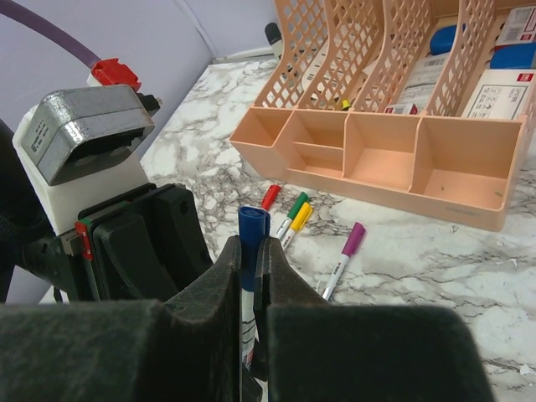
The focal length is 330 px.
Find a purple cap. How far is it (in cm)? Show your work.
Location: (356, 236)
Endpoints: (347, 256), (361, 225)
Span in the image = √((361 − 347)² + (256 − 225)²) = 34 px
Real span ≈ 3.9 cm
Depth = focal length × real span ÷ span in the image = 330 × 3.9 ÷ 34 = 37.9 cm
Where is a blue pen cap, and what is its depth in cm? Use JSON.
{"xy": [254, 219], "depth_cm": 13.6}
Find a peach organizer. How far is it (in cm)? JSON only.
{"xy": [436, 163], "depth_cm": 36.9}
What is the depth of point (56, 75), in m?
0.619
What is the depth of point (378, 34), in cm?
53.7
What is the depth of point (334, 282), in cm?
36.3
